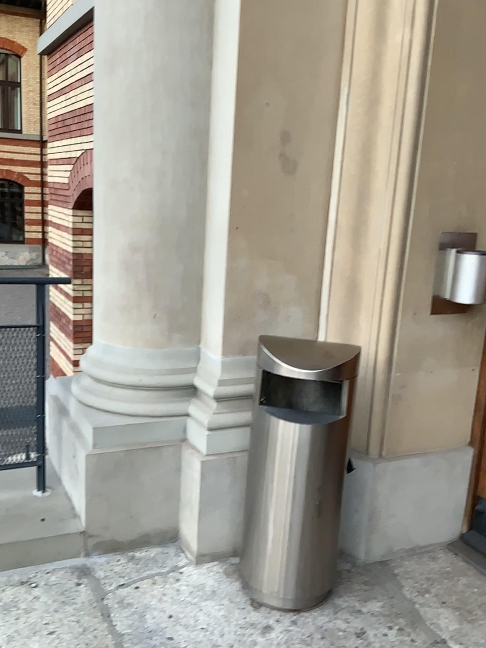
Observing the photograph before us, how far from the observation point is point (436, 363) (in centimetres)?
297

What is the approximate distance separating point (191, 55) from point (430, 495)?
2.21 meters

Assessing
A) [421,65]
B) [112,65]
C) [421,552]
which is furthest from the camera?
[421,552]

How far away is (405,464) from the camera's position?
2997 mm

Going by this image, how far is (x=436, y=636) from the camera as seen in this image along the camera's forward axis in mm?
2501

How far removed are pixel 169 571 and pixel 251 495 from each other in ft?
1.53

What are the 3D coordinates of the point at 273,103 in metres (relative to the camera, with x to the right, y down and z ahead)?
(0.12, -0.91, 2.80)

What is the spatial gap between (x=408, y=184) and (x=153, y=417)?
1458mm

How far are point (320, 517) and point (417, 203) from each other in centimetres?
133

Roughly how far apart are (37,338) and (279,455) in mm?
1260

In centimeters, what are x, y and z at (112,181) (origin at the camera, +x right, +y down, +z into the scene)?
(-57, -62, 294)

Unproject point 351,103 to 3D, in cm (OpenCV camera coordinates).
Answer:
(44, -90, 276)

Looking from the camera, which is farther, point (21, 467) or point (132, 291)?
point (21, 467)

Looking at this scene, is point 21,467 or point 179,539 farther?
point 21,467

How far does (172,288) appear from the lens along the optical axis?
2.97m

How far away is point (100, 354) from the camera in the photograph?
10.1 ft

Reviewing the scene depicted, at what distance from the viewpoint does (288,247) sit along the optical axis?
2.95 m

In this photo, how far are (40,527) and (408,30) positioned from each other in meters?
2.53

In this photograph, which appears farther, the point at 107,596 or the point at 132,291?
the point at 132,291

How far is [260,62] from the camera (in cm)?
274

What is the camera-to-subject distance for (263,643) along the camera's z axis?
2.39 meters

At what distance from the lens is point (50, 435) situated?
11.1 ft

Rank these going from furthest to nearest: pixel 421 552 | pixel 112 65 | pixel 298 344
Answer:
pixel 421 552 > pixel 112 65 > pixel 298 344
